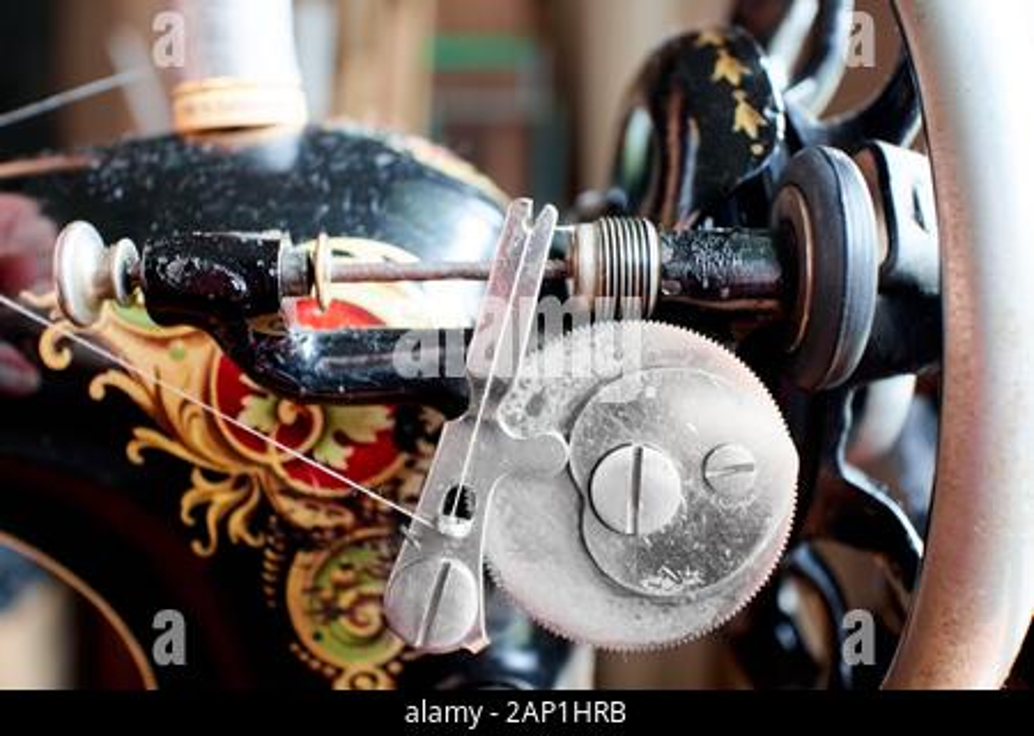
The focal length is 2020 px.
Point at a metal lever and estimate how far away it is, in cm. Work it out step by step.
Pixel: (476, 458)
Opposite edges: (430, 652), (531, 205)
Apparent size = √((531 - 430)² + (652 - 205)²) = 458 px
Actual size ≈ 5.6 cm
Depth = focal length × actual size / apparent size = 2020 × 5.6 / 458 = 24.7 cm
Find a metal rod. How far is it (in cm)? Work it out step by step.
Pixel: (426, 270)
Opposite edges: (332, 272), (568, 270)
Apparent size = √((568 - 332)² + (272 - 270)²) = 236 px
Actual size ≈ 2.9 cm
Depth = focal length × actual size / apparent size = 2020 × 2.9 / 236 = 24.8 cm
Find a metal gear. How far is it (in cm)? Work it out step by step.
Pixel: (665, 518)
Opposite edges: (607, 647), (678, 330)
Apparent size = √((678 - 607)² + (647 - 330)²) = 325 px
Actual size ≈ 3.9 cm
Depth = focal length × actual size / apparent size = 2020 × 3.9 / 325 = 24.2 cm
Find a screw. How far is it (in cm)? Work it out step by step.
Pixel: (433, 603)
Opposite edges: (407, 642), (460, 562)
Apparent size = √((460 - 407)² + (642 - 562)²) = 96 px
Actual size ≈ 1.2 cm
Depth = focal length × actual size / apparent size = 2020 × 1.2 / 96 = 25.2 cm
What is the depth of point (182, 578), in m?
0.311
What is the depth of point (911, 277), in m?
0.262
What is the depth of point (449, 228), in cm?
30.4
